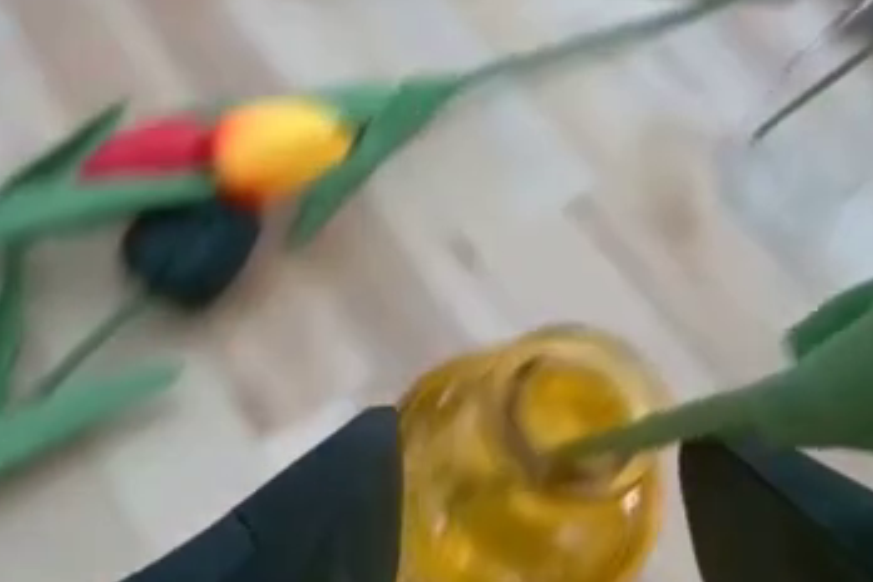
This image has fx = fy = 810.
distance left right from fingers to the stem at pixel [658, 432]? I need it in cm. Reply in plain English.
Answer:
The sideways correction needed to align the end effector with the stem at pixel [658, 432] is 1.5 centimeters right.
